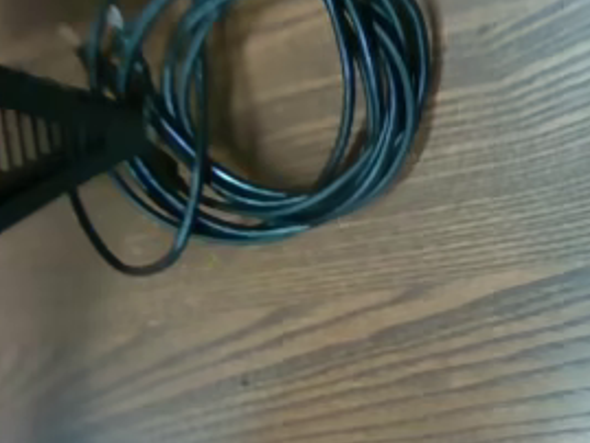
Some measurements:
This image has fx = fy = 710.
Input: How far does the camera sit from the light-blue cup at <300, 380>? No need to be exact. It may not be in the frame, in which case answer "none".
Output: none
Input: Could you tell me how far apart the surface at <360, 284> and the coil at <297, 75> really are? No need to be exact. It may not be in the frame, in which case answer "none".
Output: 9 cm
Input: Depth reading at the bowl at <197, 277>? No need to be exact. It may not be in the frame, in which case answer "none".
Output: none
